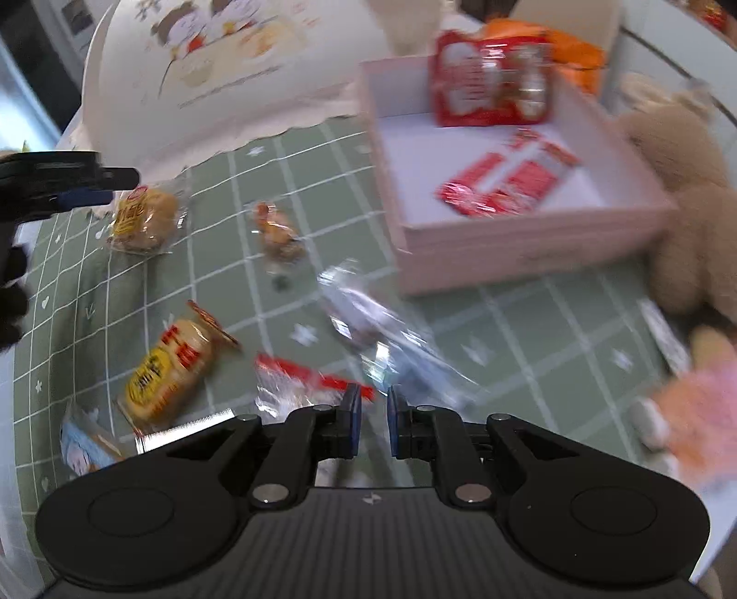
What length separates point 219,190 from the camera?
28.1 centimetres

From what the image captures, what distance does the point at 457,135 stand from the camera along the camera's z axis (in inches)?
11.23

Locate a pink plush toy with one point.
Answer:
(695,406)

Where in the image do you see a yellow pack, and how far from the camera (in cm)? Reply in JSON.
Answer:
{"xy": [169, 369], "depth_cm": 19.9}

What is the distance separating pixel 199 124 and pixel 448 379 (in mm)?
340

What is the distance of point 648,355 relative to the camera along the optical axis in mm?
192

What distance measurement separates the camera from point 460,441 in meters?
0.08

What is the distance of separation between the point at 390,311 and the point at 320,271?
0.06 m

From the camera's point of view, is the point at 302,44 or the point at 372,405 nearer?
the point at 372,405

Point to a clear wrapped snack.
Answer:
(391, 340)

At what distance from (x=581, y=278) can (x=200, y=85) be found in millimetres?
397

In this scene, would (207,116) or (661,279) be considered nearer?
(661,279)

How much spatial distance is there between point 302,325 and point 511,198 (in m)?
0.18

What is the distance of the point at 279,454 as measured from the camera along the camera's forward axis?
0.07m

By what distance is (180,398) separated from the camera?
202mm

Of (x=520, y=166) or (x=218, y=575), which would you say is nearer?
(x=218, y=575)

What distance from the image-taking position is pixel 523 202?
0.798 feet

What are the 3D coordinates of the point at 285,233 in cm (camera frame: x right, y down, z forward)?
(-6.2, -5.6, 24.1)

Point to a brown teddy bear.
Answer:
(682, 202)

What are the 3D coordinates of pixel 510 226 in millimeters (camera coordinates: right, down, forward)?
(73, -44, 165)

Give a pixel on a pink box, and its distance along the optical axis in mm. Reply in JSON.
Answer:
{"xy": [529, 244], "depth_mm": 183}

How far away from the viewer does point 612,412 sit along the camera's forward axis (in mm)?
181
